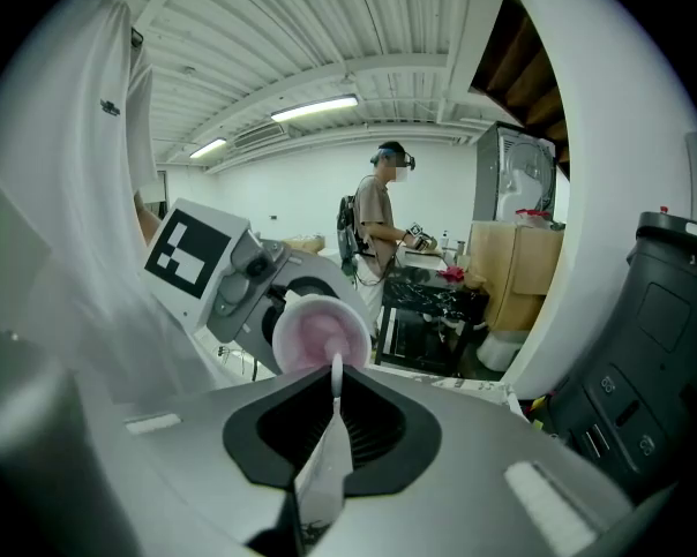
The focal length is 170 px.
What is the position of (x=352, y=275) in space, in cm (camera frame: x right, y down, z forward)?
(3.0, -2.6, 128.2)

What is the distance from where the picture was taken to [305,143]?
264.6 cm

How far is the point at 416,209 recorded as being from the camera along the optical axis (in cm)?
268.9

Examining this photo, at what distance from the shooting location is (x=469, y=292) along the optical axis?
706mm

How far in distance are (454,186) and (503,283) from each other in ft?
8.35

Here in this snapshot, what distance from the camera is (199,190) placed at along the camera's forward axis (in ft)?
10.90

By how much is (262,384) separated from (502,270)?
2.904ft

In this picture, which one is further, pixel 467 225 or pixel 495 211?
pixel 467 225

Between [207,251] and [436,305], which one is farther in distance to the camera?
[436,305]

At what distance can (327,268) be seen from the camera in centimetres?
15.8

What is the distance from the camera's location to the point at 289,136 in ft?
8.22

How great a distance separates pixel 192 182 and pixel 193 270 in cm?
537.8

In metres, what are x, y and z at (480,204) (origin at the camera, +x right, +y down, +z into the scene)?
(1.159, -0.650, 1.272)

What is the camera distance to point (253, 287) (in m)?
0.13

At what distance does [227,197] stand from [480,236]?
204.13 inches

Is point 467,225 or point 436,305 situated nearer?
point 436,305

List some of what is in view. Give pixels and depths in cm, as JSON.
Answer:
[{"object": "white brush handle", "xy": [337, 378], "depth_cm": 9.6}, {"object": "person", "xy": [376, 226], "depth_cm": 106.5}]

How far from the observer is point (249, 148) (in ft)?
9.15
